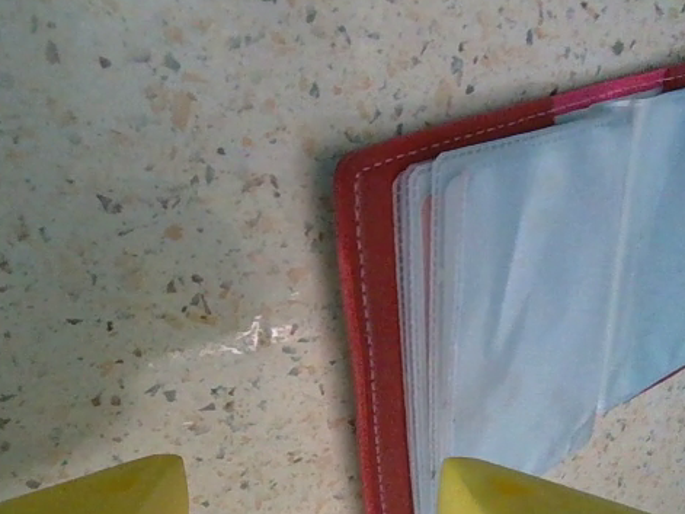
Query: what depth is the spot at 490,224 at
Result: about 4.7 in
Query: In this picture, how far from the camera is the spot at 661,501?
Result: about 9.6 in
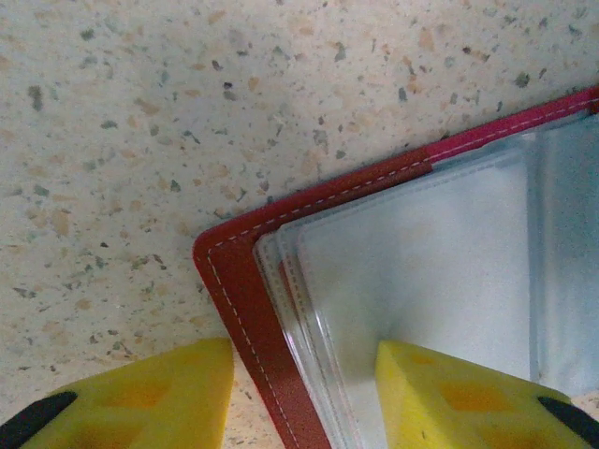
Query: what depth is the spot at 555,185 at
Result: about 3.6 in
Query: In this picture, how far from the camera is the spot at 474,137?
Result: about 3.4 in
